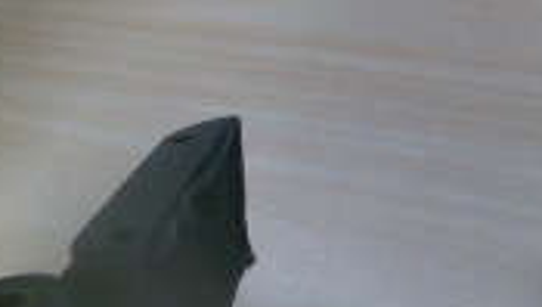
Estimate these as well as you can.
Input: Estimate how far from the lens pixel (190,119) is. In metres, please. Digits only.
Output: 0.158
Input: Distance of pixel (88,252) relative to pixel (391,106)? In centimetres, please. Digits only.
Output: 9.2
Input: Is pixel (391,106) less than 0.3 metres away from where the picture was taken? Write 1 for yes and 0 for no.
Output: 1
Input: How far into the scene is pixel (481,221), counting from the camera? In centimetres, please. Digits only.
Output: 13.2
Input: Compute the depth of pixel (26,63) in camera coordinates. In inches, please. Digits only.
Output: 6.9
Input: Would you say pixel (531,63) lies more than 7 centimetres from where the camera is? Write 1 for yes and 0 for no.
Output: 1
